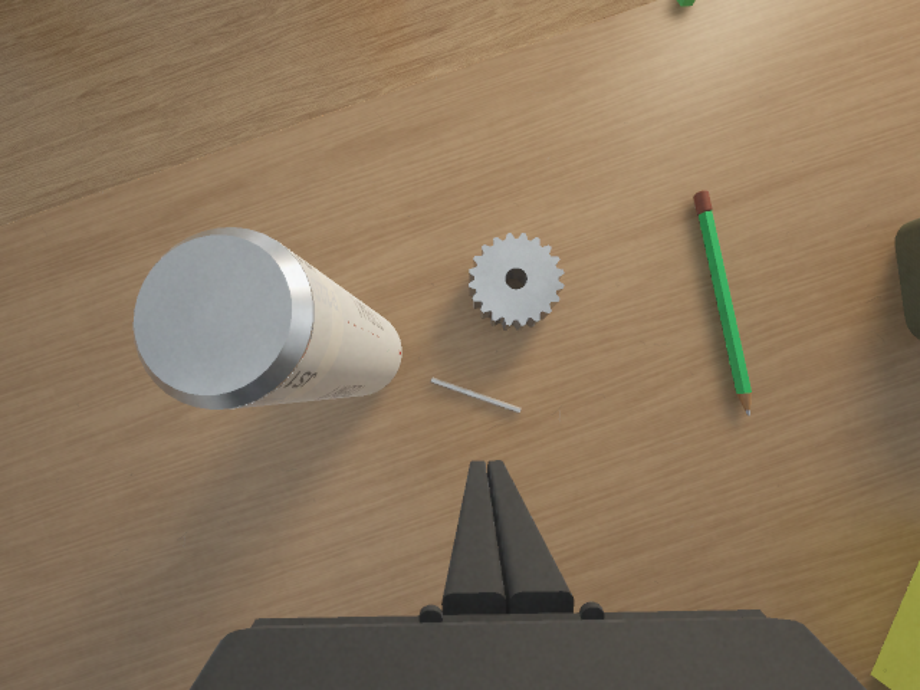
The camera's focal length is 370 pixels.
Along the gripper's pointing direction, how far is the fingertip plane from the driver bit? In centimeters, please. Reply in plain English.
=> Along the gripper's pointing direction, the driver bit lies ahead of the fingertips by 8.0 cm.
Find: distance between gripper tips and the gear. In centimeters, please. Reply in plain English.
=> The distance from the fingertips to the gear is 12.0 cm.
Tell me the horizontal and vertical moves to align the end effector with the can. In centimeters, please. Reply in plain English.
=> For a straight-on approach to the can, shift the end effector 6.6 cm to the left and 6.7 cm up.
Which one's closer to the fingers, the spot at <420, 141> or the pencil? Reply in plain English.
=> For the spot at <420, 141> versus the pencil, the item nearer the tool tip is the pencil.
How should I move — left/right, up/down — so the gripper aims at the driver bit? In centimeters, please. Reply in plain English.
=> Aiming the tool tip at the driver bit without moving forward requires 0.0 cm to the left and 0.5 cm up.
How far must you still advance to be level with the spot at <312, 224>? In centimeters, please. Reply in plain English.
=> The along-axis distance from the fingertips to the spot at <312, 224> works out to 12.3 cm.
